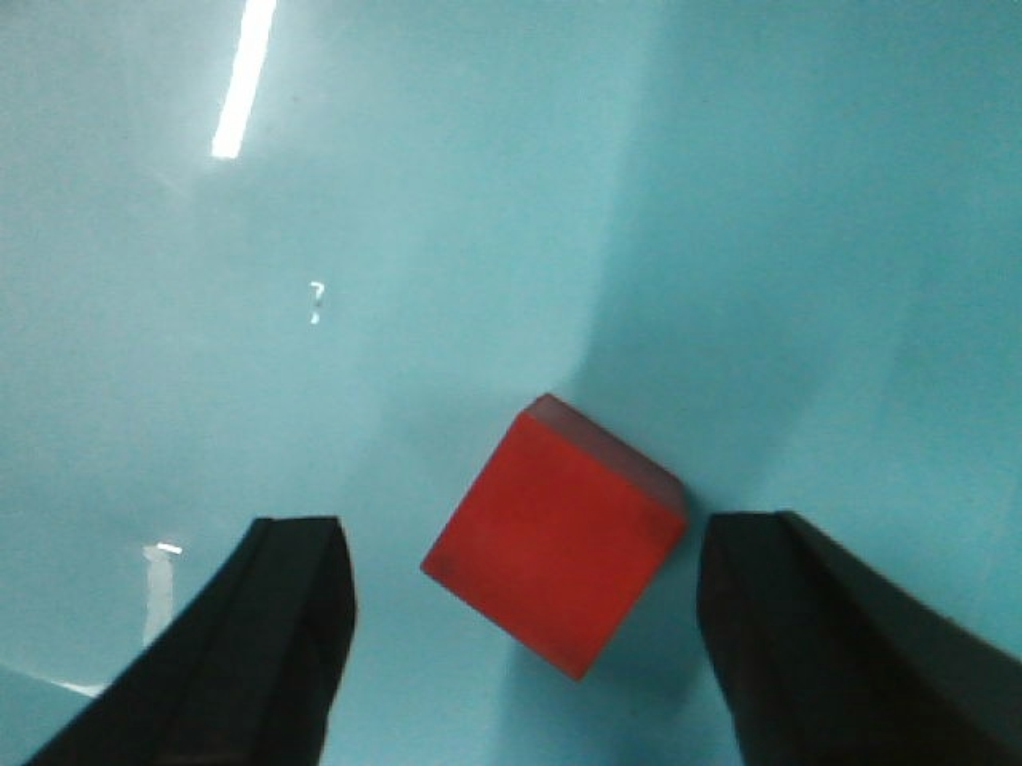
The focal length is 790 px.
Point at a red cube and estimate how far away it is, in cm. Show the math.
Pixel: (554, 538)
Edge pixels: (478, 477), (644, 591)
Size in the image = sqrt((644 - 478)**2 + (591 - 477)**2) = 201 px
True size ~ 3.5 cm
Depth = focal length * true size / size in the image = 790 * 3.5 / 201 = 13.8 cm
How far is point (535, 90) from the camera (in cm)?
17.6
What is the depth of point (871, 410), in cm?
16.7
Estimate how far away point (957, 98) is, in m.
0.16
